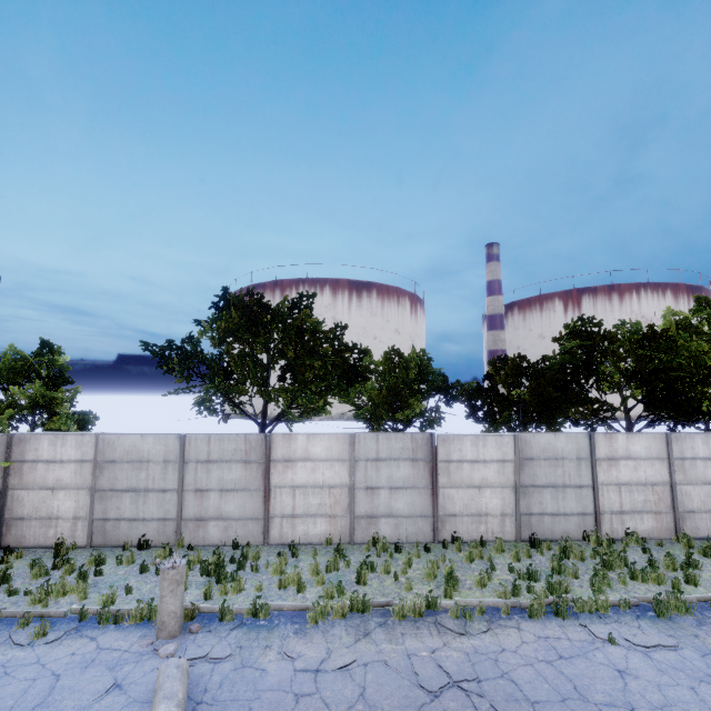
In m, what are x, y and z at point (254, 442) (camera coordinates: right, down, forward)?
(-3.47, 3.01, 12.26)

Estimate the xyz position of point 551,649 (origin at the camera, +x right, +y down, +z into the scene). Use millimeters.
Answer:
(3928, 5886, 7121)

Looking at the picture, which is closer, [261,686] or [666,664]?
[261,686]

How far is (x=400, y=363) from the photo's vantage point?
61.9 feet

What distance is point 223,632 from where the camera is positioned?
7.57 meters

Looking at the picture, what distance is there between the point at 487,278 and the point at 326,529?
7523cm

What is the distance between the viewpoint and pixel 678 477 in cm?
1290

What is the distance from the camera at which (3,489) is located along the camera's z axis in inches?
464

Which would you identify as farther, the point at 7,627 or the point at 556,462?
the point at 556,462

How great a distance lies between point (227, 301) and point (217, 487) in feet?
23.6

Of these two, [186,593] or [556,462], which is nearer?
[186,593]

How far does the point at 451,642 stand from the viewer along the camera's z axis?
7.30 metres

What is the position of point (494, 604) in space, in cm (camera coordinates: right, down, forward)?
(336, 600, 855)

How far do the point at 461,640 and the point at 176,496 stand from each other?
9.56 meters

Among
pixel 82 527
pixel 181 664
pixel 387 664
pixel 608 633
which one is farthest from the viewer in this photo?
pixel 82 527

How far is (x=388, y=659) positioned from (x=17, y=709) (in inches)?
243

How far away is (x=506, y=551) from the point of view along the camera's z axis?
11633 mm

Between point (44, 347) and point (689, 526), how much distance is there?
24723mm

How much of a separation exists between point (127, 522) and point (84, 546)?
1.52 metres

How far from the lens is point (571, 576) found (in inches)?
389

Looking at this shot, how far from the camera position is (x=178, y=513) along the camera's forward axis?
1194cm

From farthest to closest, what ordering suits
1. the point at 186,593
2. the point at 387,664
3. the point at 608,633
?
1. the point at 186,593
2. the point at 608,633
3. the point at 387,664

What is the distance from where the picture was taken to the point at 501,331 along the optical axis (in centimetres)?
7462
